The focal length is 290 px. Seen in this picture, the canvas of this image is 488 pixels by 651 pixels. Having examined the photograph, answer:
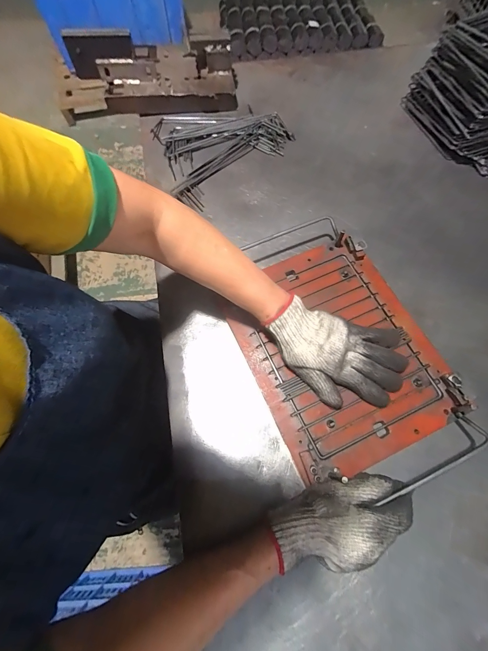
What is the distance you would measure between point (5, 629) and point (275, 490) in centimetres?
25.7

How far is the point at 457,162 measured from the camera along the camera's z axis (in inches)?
21.90

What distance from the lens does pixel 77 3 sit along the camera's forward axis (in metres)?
1.391

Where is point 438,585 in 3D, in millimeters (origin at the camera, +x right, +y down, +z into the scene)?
(213, 283, 319)

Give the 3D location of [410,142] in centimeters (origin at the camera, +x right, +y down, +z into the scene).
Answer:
(32.6, -35.9, 57.4)

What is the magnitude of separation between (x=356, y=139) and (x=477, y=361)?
476 mm

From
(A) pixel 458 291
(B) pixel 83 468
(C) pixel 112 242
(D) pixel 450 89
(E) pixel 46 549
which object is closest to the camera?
(E) pixel 46 549

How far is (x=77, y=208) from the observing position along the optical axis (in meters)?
0.234

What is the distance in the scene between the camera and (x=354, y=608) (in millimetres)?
316

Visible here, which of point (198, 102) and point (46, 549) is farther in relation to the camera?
point (198, 102)

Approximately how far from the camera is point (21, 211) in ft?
0.680

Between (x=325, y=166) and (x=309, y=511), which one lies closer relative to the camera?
(x=309, y=511)

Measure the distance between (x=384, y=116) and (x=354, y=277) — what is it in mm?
422

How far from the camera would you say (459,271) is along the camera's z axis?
0.464 meters

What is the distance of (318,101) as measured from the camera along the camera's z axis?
656 mm

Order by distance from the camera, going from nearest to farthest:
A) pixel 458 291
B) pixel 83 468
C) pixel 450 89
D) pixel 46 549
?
pixel 46 549
pixel 83 468
pixel 458 291
pixel 450 89

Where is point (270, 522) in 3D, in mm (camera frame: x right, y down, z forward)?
(28, 205, 305)

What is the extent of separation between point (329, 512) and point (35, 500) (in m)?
0.251

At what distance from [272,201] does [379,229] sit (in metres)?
0.193

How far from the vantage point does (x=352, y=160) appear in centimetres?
56.9

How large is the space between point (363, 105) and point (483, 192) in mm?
317

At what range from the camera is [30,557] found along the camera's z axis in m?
0.183

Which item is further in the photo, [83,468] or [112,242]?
[112,242]
